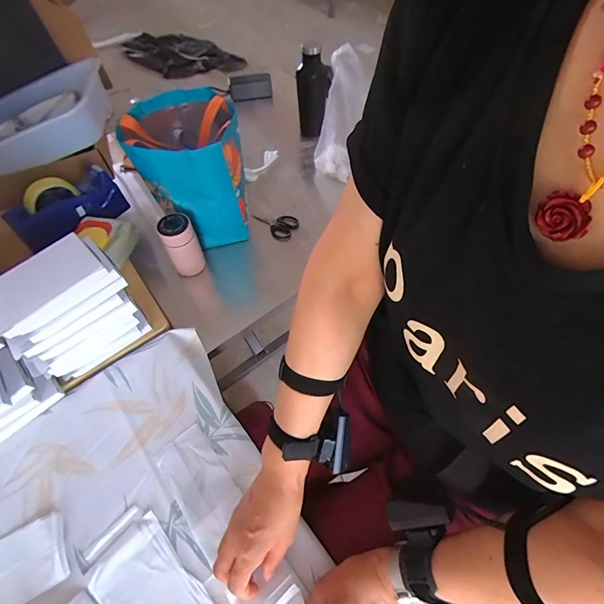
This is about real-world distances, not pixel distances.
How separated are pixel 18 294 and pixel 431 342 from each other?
1.694 feet

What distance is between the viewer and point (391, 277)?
0.294 meters

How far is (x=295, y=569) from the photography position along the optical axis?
438 millimetres

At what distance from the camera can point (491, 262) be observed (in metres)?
0.216

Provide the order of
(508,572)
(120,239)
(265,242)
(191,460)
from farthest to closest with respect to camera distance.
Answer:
(265,242), (120,239), (191,460), (508,572)

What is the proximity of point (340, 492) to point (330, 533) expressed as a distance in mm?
67

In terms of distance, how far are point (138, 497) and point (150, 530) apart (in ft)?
0.157

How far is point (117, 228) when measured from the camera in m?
0.702

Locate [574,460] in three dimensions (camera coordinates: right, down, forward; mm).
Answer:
(165, 96, 218)

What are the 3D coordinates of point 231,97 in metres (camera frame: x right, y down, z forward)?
(-0.229, -0.659, 1.133)

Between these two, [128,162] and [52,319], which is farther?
[128,162]

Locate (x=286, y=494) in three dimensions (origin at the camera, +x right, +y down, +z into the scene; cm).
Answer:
(-1.7, 21.6, 40.3)

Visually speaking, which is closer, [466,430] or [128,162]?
[466,430]

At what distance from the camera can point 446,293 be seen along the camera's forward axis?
9.83 inches

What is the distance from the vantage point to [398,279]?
0.924 ft

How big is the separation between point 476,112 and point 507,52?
29 mm

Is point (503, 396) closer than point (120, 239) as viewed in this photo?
Yes

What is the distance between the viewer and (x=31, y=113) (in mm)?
864

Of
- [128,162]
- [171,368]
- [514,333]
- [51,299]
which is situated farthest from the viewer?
[128,162]

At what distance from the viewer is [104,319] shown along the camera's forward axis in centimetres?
53.3

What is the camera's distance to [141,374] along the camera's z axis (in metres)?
0.592

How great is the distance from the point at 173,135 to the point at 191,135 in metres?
0.038

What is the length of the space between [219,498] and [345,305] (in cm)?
32.9
